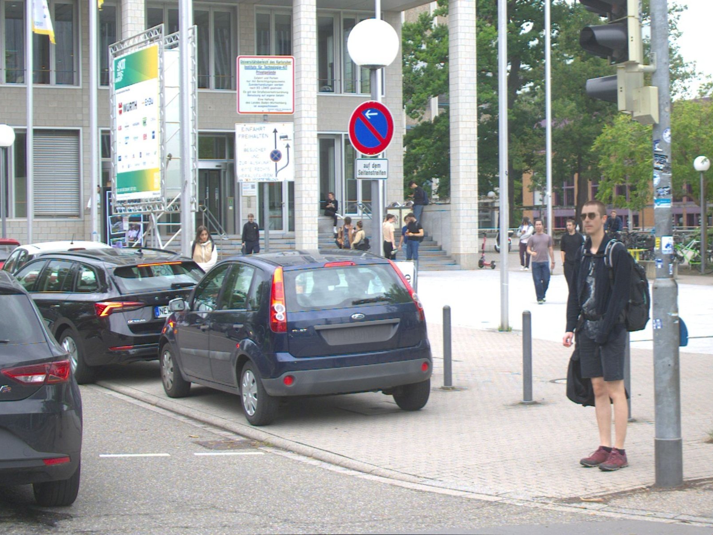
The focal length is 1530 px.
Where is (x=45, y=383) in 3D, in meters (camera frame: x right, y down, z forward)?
(-1.64, 0.61, 8.07)

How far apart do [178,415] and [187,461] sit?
3.09 metres

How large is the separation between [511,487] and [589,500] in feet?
2.28

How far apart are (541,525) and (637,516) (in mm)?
640

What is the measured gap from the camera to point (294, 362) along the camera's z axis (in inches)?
503

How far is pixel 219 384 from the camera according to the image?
1451 cm

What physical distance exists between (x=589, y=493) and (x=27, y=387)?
142 inches

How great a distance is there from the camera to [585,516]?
8.89m

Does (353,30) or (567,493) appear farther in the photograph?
(353,30)

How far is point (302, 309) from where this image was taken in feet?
42.6

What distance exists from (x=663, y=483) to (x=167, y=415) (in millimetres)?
6034

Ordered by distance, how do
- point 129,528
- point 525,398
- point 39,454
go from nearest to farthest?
1. point 39,454
2. point 129,528
3. point 525,398

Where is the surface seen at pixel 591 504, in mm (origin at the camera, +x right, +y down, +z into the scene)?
(1410, 1412, 9174)

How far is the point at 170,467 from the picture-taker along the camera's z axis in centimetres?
1098

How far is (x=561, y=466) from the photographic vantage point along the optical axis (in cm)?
1058

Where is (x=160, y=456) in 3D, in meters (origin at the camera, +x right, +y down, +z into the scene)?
(-1.50, 1.43, 11.67)

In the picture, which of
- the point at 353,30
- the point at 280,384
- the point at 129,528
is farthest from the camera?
the point at 353,30

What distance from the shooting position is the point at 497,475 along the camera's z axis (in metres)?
10.4

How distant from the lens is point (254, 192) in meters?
51.4

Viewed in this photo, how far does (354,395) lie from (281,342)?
762 millimetres

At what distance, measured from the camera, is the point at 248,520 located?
8.65m

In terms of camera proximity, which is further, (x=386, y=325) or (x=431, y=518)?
(x=386, y=325)

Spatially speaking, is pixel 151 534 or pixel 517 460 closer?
pixel 151 534
